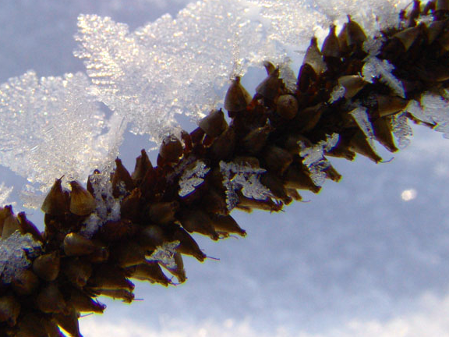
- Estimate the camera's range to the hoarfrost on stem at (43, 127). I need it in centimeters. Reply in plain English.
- Close to 5 cm.
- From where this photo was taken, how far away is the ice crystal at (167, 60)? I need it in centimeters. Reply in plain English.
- About 6 cm.
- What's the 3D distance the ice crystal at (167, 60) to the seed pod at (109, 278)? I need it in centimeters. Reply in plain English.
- The distance is about 2 cm.
